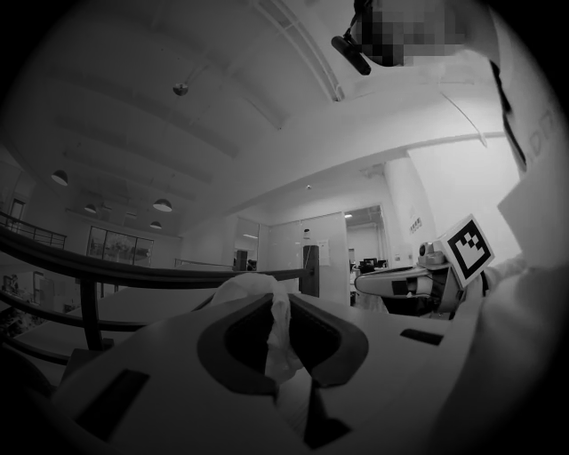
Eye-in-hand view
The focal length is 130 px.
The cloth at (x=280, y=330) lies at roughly 0.09 m from the camera.
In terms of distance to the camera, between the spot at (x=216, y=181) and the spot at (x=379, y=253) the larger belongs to the spot at (x=379, y=253).
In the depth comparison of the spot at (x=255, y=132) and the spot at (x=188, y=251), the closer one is the spot at (x=255, y=132).
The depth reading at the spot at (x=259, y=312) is 0.08 m.
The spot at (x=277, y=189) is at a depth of 2.05 m.
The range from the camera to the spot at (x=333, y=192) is 3.51 m.
